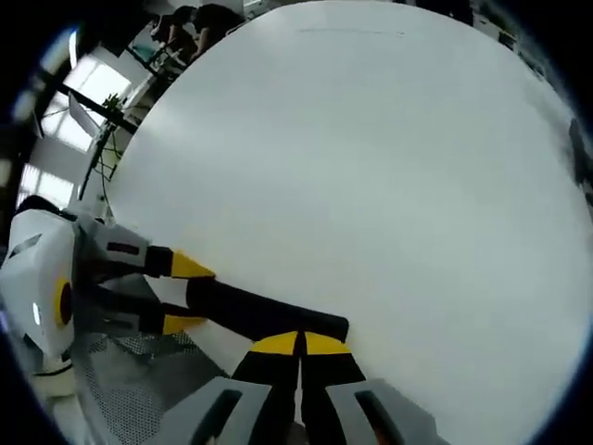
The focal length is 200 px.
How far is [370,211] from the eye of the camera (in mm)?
139

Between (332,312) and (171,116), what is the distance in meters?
0.466

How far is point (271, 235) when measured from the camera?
16.0 centimetres

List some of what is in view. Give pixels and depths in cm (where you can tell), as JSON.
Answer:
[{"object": "mesh", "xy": [139, 386]}, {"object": "remote control", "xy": [259, 312], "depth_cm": 13.8}]

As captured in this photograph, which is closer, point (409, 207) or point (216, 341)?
point (409, 207)

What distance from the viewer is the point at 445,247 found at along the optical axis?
0.380 ft

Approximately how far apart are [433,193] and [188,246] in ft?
0.789

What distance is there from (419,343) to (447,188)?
0.403 ft

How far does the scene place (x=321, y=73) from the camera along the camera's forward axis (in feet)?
0.616

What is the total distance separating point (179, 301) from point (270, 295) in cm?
11.7

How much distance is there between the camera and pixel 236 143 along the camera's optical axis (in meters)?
0.199

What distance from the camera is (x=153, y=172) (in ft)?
0.857

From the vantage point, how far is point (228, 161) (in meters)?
0.196

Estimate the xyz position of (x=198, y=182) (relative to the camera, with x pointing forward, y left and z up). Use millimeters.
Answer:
(206, 119, 65)

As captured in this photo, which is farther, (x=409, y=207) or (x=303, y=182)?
(x=303, y=182)

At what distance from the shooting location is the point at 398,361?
0.110 metres

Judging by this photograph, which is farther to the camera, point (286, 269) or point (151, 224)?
point (151, 224)

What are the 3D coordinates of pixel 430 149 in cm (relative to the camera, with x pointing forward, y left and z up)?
(13.1, -11.7, 7.7)
